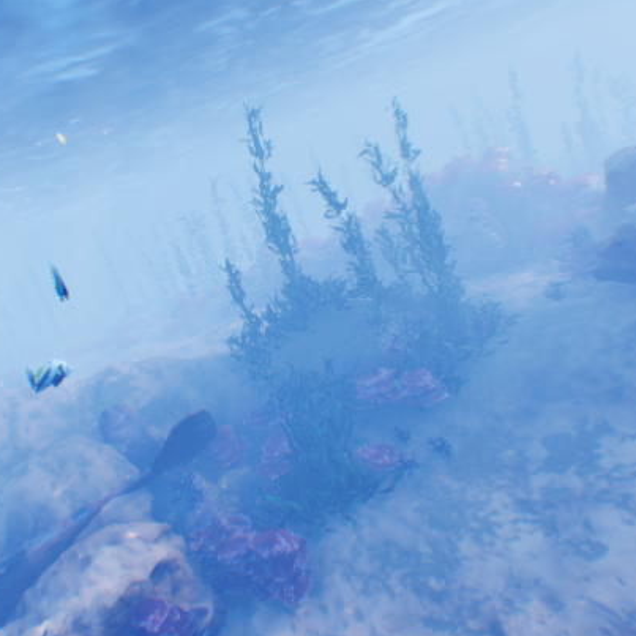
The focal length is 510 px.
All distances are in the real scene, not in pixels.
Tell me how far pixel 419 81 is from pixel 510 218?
46419 millimetres

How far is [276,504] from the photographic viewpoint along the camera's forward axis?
40.6ft

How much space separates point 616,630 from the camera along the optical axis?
8273 millimetres

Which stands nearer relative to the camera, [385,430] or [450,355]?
[385,430]

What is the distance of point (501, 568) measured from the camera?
997 cm

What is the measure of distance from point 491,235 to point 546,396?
11.6 meters

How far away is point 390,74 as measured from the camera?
157 feet

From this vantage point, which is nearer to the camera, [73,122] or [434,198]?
[73,122]

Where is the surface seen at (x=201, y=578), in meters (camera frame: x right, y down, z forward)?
(-2.49, 5.39, 10.66)

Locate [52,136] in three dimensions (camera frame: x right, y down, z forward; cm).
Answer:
(-1347, -922, 2359)

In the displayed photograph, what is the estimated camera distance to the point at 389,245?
1850cm

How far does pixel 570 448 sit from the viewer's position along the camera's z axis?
11229 mm

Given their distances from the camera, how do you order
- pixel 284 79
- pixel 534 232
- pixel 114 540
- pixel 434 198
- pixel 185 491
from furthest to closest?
pixel 284 79
pixel 434 198
pixel 534 232
pixel 185 491
pixel 114 540

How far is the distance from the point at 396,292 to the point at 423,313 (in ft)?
5.49

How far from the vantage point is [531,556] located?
32.5 ft

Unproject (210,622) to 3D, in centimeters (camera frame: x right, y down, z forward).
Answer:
(-214, 588, 1002)

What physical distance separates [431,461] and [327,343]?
4829 millimetres

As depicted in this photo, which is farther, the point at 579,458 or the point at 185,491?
the point at 185,491

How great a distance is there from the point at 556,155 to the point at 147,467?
5248 centimetres

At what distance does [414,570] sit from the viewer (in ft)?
34.6

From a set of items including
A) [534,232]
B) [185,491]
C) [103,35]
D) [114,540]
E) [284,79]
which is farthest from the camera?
[284,79]

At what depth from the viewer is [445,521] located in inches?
437

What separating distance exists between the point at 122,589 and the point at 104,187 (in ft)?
158
